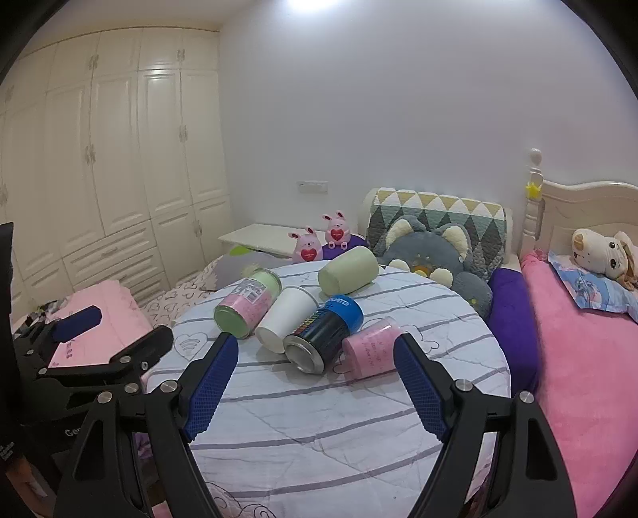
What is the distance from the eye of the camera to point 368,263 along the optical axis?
46.6cm

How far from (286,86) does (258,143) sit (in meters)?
0.503

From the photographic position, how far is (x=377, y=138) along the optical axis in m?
1.146

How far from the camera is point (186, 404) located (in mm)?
66

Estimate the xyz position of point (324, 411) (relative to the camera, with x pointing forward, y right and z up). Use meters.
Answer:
(0.246, 0.011, -0.157)

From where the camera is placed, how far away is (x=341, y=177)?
1382mm

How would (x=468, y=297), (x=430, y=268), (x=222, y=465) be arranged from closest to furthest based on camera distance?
1. (x=222, y=465)
2. (x=468, y=297)
3. (x=430, y=268)

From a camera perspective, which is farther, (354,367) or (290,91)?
(290,91)

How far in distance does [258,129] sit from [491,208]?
1.593 meters

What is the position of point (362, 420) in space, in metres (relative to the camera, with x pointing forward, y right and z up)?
(0.230, 0.052, -0.161)

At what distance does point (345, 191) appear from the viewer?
4.598 feet

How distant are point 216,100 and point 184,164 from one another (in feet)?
2.209

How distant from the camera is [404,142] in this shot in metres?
1.071

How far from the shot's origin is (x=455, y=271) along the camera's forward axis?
2.733ft

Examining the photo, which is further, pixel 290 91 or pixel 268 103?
pixel 268 103

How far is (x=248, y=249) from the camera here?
149.4cm

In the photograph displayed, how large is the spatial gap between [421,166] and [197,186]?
1690 millimetres

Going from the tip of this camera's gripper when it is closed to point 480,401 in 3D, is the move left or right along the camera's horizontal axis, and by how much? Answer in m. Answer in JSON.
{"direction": "right", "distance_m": 0.056}

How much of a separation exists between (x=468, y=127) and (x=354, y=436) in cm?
125.7

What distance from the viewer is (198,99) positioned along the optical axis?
4.977 feet

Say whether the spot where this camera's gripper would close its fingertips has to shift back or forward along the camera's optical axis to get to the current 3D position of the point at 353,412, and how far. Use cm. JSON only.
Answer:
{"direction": "forward", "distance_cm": 11.2}

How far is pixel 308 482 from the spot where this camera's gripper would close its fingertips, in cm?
16.4

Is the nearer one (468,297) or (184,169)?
(468,297)

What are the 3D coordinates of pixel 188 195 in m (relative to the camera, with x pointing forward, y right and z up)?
(1.758, -1.032, 0.629)

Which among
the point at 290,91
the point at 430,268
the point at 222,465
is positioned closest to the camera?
the point at 222,465

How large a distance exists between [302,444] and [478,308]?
74.3 centimetres

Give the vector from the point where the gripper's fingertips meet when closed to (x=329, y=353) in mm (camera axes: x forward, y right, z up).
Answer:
(162, 17, -63)
